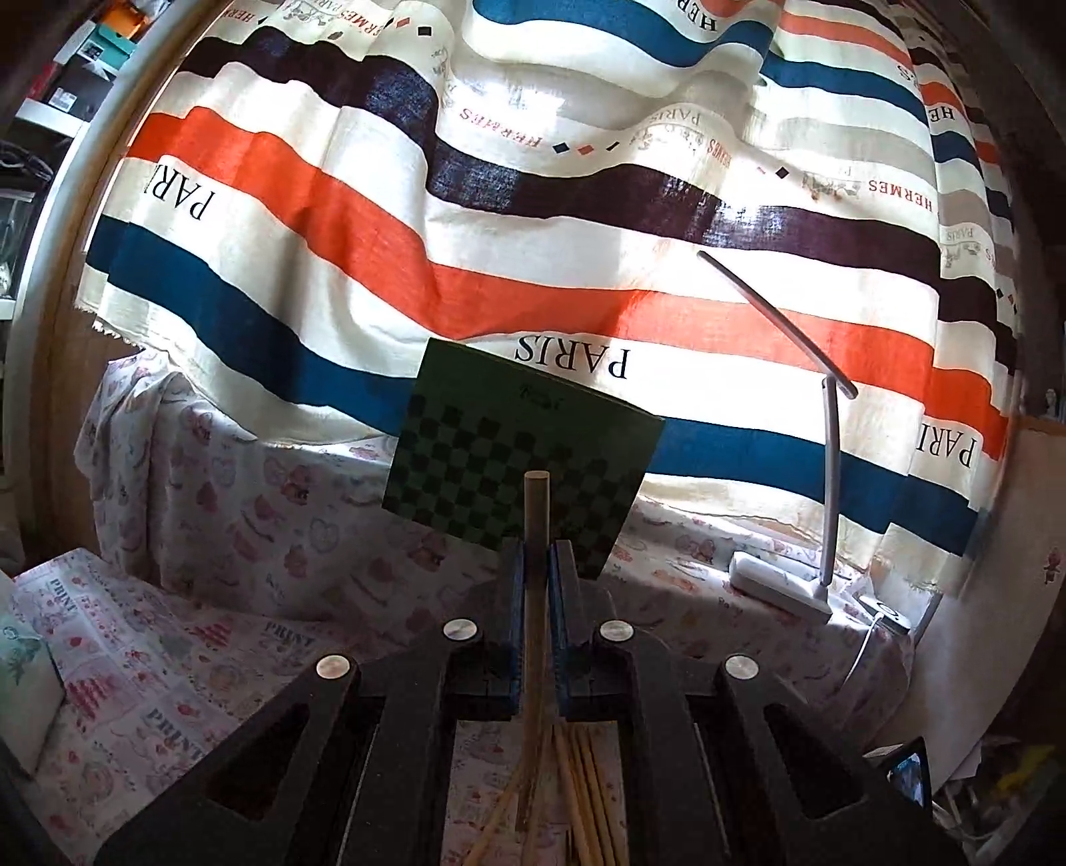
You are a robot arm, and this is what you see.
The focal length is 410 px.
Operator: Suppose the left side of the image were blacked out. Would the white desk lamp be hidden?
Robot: No
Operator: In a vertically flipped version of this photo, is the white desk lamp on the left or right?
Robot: Right
